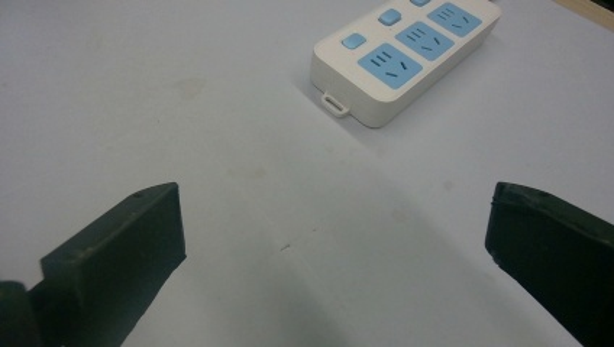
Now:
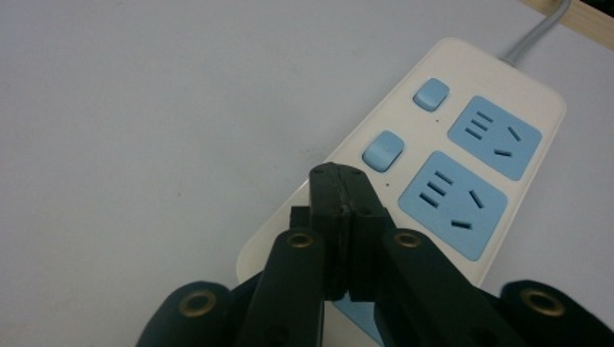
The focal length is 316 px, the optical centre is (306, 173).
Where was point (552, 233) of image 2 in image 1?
[488, 84]
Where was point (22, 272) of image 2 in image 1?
[200, 63]
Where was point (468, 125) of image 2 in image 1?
[439, 13]
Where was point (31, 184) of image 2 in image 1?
[199, 30]
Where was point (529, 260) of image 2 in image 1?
[471, 93]
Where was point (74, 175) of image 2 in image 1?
[221, 29]
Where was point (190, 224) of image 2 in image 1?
[282, 55]
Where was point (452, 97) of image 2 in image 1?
[432, 1]
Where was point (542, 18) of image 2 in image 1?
out of view
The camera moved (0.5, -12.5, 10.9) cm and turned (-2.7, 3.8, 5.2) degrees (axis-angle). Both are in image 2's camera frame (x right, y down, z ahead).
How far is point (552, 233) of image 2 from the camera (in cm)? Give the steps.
Same point in image 1: (488, 84)
Lens distortion: small
With the camera's turn undone = (488, 84) rotated by (2.7, -3.8, -5.2) degrees = (454, 56)
Shift in y = 56 - 233 = -177 px
Pixels from centre = 56 - 173 = -117 px
Depth = (focal length * move down - pixels from centre * move ahead) / shift = (316 * (-12.5) - (-117) * 10.9) / (-177) = (-3950 - (-1275.3)) / (-177) = -2674.7 / (-177) = 15.1 cm
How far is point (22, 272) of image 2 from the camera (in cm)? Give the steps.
Same point in image 1: (200, 63)
Lens distortion: small
With the camera's turn undone = (200, 63) rotated by (2.7, -3.8, -5.2) degrees = (163, 54)
Shift in y = 54 - 272 = -218 px
Pixels from centre = 54 - 173 = -119 px
Depth = (focal length * move down - pixels from centre * move ahead) / shift = (316 * (-12.5) - (-119) * 10.9) / (-218) = (-3950 - (-1297.1)) / (-218) = -2652.9 / (-218) = 12.2 cm
